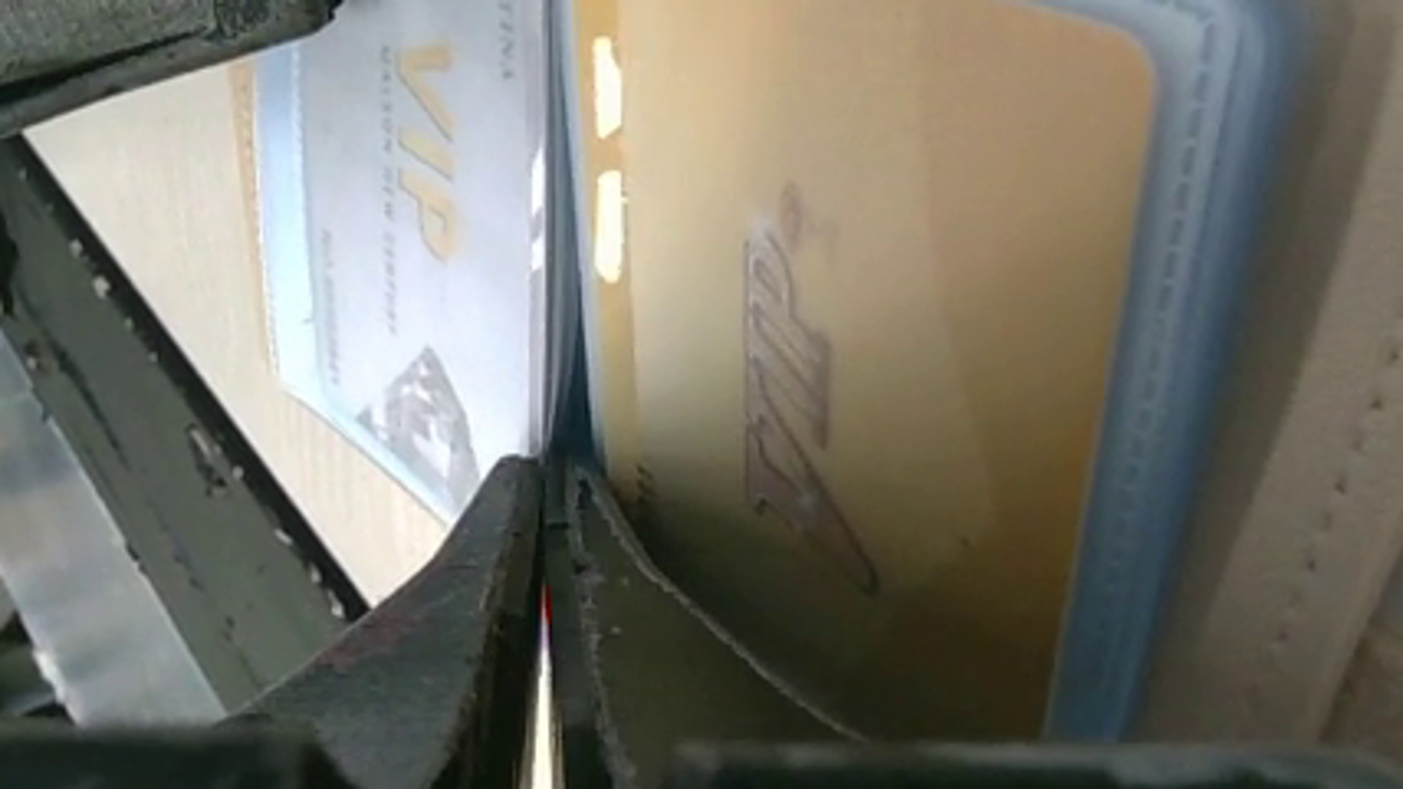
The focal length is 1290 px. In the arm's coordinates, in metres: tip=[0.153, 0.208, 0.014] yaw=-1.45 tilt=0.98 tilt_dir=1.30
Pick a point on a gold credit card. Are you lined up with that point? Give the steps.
Gold credit card: pixel (859, 189)
Where the gripper would land if lowered vertically: (580, 466)
Error right in the picture ≈ 0.041 m
Error up in the picture ≈ 0.054 m
Picture right, in the arm's axes = (cos(yaw), sin(yaw)) = (cos(-1.45), sin(-1.45)) = (0.121, -0.993)
Picture up, in the arm's axes = (-sin(yaw), cos(yaw)) = (0.993, 0.121)
Move = error right * picture right + error up * picture up = 0.041 * (0.121, -0.993) + 0.054 * (0.993, 0.121) = (0.059, -0.034) m
New position = tip + move = (0.153, 0.208) + (0.059, -0.034) = (0.212, 0.174) m
Distance to move = sqrt(0.059^2 + (-0.034)^2) = 0.068 m
Lined up (within 0.02 m)? 0.068 >= 0.02, so no
